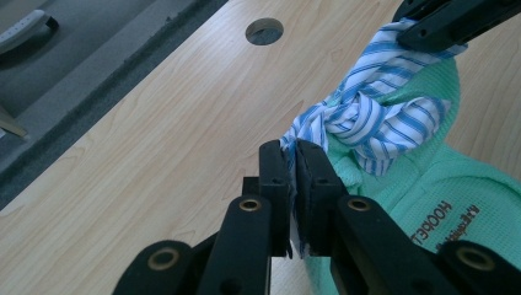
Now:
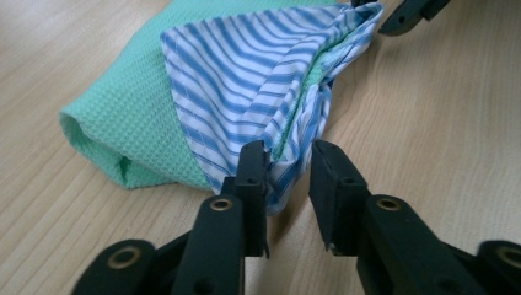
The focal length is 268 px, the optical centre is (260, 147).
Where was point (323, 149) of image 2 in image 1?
on the gripper
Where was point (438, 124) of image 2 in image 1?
out of view
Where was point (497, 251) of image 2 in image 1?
on the gripper
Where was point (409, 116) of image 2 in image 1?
out of view
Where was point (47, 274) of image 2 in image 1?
out of view
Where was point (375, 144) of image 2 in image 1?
out of view
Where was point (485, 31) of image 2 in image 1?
out of view
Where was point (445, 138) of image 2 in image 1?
out of view
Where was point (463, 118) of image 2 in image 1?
out of view
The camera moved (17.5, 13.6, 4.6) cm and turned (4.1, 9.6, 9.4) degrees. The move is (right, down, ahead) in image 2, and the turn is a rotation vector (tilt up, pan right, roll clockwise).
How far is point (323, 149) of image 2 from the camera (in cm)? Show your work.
In image 1: it moves with the camera, so can't triangulate
Depth ≈ 9.1 cm
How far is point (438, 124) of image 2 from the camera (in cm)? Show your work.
In image 1: out of view, so can't triangulate
Depth ≈ 13.9 cm
